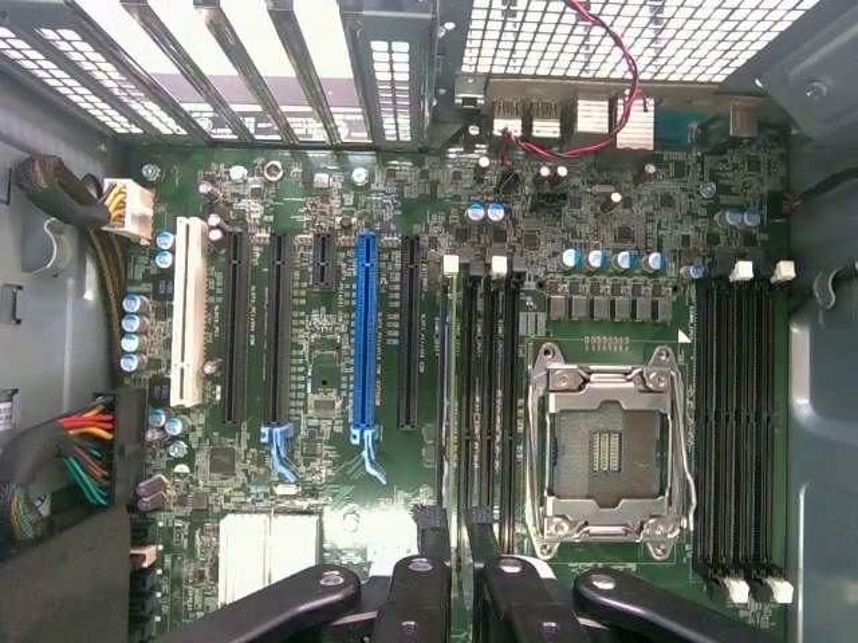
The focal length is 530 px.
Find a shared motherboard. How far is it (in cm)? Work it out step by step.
Pixel: (370, 338)
Edges: (145, 386), (784, 389)
Size in pixels = √((784 - 145)² + (389 - 386)²) = 639 px
Actual size ≈ 30.7 cm
Depth = focal length · actual size / size in pixels = 530 · 30.7 / 639 = 25.5 cm
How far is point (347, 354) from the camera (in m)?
0.253
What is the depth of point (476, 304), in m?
0.252
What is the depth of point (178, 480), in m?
0.249
